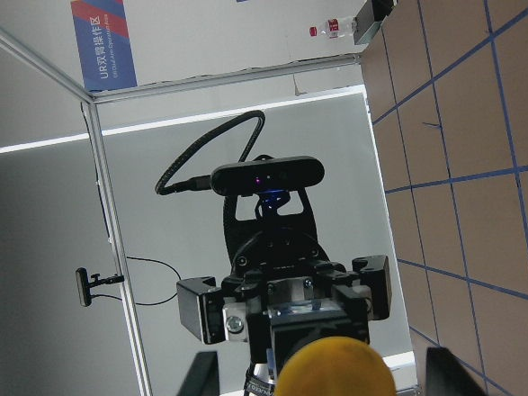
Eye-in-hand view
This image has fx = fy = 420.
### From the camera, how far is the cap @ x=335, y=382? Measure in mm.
142mm

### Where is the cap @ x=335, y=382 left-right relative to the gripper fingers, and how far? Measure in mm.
4mm to the right

